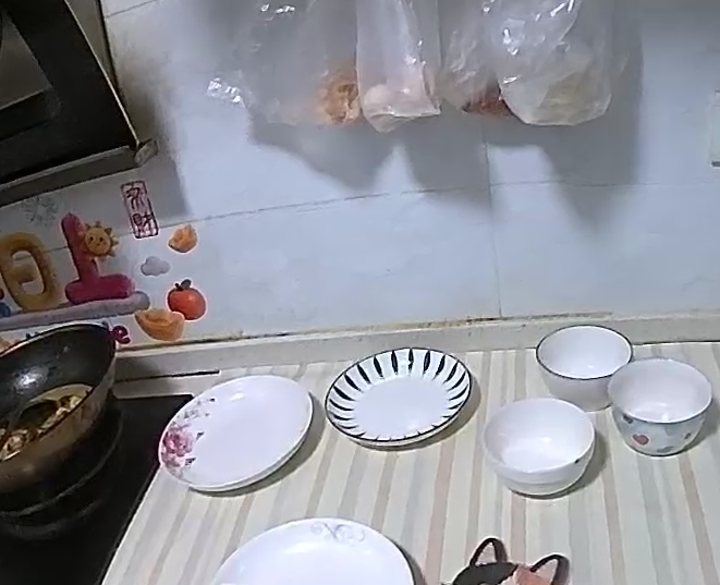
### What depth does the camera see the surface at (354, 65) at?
672 mm

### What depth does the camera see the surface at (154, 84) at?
791 mm

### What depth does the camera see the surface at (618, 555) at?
550 mm

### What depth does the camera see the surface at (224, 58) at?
759 mm

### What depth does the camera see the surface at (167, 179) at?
855 mm

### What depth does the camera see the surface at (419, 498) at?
674 mm

